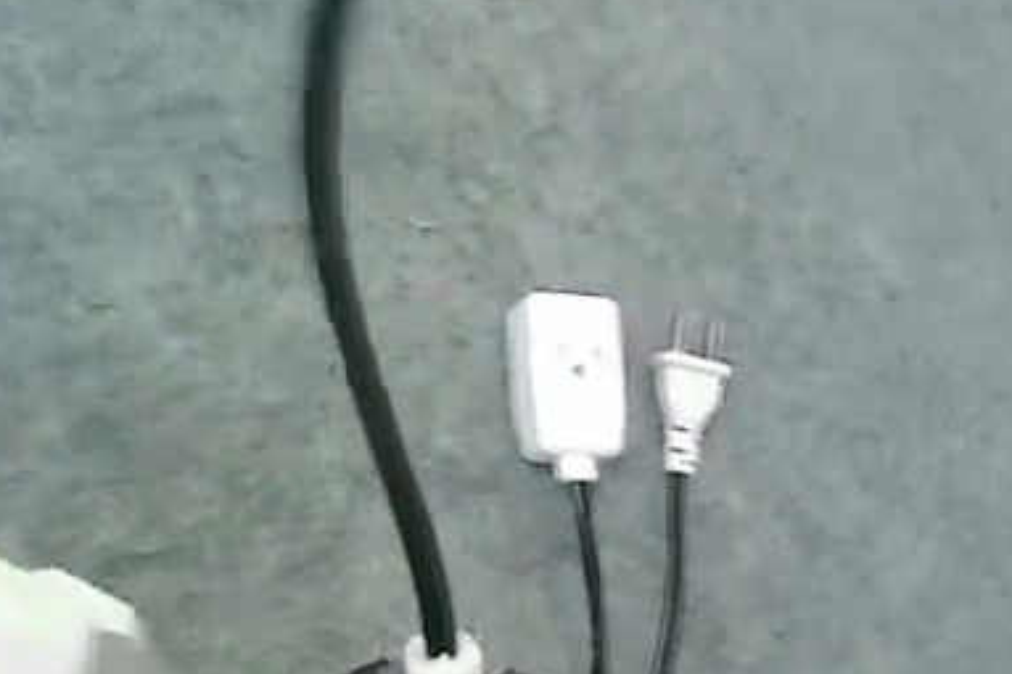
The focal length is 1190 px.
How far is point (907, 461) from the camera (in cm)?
43.6
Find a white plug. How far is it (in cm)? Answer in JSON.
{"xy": [564, 334], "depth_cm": 36.3}
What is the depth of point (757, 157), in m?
0.425
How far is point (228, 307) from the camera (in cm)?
34.0
